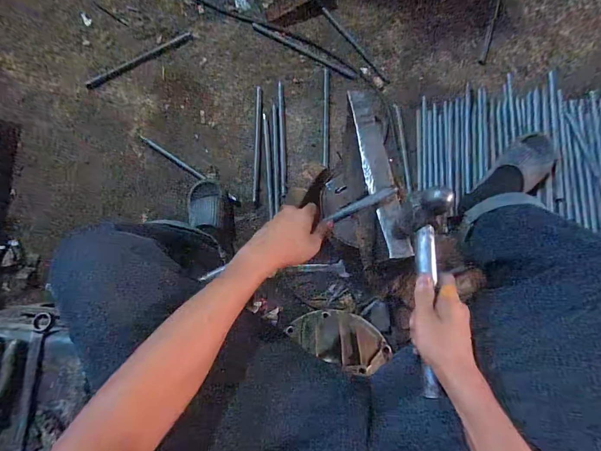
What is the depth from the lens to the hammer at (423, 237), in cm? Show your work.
Opposite edges: (440, 187), (426, 397)
Actual size parallel to the image plane: about 26.7 cm
Apparent size = sqrt((440 - 426)^2 + (397 - 187)^2) = 210 px
Focal length: about 320 px
Distance = focal length * actual size / apparent size = 320 * 26.7 / 210 = 40.7 cm
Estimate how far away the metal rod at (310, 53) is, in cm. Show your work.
Opposite edges: (252, 24), (356, 78)
Actual size parallel to the image plane: about 34.9 cm
Apparent size = sqrt((356 - 252)^2 + (78 - 24)^2) = 117 px
Distance = focal length * actual size / apparent size = 320 * 34.9 / 117 = 95.5 cm
